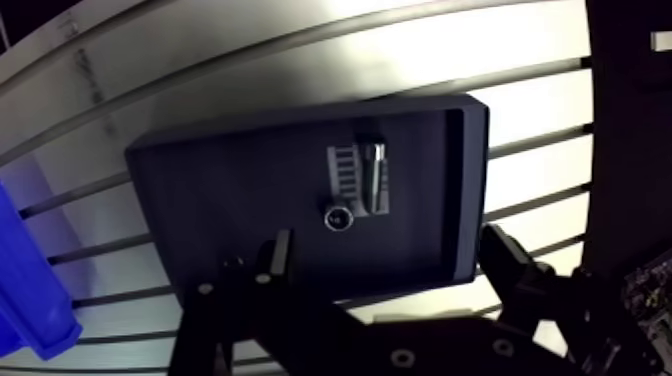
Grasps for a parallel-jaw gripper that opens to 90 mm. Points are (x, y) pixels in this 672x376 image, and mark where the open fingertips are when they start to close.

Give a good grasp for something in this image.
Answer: [[307, 214], [367, 208]]

